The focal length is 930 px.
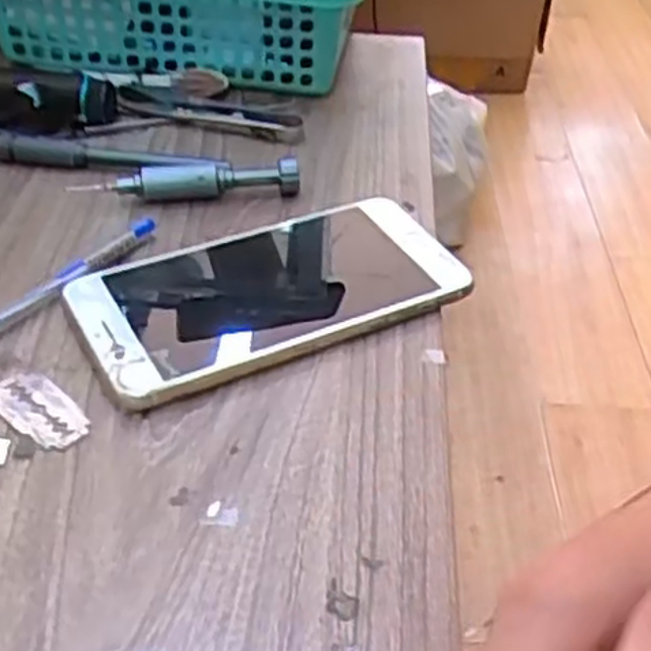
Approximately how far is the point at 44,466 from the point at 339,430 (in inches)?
3.95

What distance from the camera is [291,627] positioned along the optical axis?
27.3 centimetres

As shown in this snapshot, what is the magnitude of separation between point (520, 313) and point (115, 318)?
138.1 centimetres

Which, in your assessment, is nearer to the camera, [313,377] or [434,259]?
[313,377]

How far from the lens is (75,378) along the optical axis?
1.147 ft

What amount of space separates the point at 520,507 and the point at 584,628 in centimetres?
111.1

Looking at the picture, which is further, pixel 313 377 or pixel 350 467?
pixel 313 377

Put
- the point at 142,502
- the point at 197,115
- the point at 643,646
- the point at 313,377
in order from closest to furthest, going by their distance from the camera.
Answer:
the point at 643,646, the point at 142,502, the point at 313,377, the point at 197,115

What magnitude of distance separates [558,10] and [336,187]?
83.19 inches

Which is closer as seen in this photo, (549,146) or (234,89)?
(234,89)

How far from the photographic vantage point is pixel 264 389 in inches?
13.70

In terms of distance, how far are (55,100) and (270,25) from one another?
0.122m

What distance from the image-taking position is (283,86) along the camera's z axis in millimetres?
535

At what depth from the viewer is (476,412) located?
136.2 centimetres

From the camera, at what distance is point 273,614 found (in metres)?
0.276

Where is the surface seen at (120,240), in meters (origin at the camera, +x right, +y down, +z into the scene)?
(-0.088, -0.037, 0.406)

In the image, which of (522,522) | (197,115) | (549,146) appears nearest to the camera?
(197,115)

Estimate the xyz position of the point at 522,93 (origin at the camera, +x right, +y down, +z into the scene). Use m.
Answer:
(0.456, -0.539, 2.141)

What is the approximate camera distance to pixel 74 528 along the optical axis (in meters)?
0.299

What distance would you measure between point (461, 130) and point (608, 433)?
629 millimetres

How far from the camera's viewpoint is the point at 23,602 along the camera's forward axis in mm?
277

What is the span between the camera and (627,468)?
1273 millimetres

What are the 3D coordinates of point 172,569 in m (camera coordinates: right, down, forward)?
(-0.046, 0.074, 0.288)
